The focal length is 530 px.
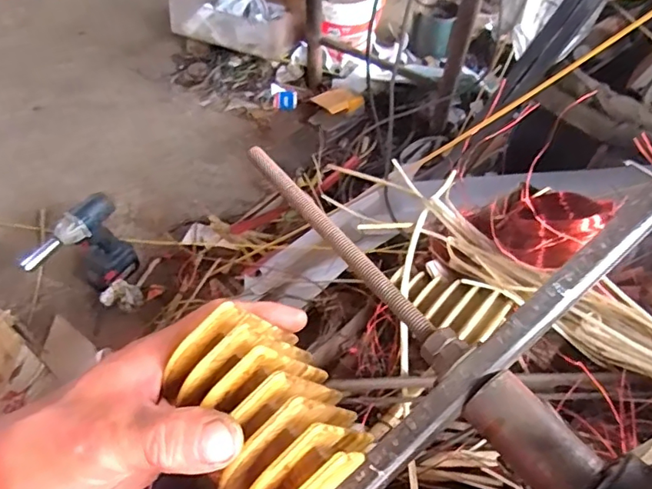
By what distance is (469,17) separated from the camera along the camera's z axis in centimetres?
125.8

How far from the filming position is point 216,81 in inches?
66.15

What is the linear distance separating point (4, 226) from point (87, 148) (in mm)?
335

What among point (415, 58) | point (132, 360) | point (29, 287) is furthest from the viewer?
point (415, 58)

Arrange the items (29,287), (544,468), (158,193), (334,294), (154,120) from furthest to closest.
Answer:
(154,120) > (158,193) > (29,287) > (334,294) > (544,468)

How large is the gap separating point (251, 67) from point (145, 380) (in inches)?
62.52

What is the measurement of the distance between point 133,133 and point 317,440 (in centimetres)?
157.3

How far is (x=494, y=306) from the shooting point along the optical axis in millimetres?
556

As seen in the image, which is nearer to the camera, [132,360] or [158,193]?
[132,360]

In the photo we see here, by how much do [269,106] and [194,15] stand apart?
1.318ft

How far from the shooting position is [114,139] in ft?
5.24

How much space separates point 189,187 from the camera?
1.50 m

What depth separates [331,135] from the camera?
156.7 cm

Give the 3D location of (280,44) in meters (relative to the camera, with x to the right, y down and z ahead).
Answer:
(-0.144, -0.634, 1.671)

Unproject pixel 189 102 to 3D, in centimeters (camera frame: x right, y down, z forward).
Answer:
(-42.7, -44.5, 166.3)

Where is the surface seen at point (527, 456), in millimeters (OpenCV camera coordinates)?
(78, 82, 201)

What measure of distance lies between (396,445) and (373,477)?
0.02 metres

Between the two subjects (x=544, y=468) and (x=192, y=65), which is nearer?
(x=544, y=468)

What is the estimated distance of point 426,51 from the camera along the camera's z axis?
6.014 feet

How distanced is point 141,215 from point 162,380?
3.947 ft

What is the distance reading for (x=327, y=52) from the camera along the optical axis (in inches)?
66.56

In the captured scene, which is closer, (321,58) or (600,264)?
(600,264)

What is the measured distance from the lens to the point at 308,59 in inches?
65.09
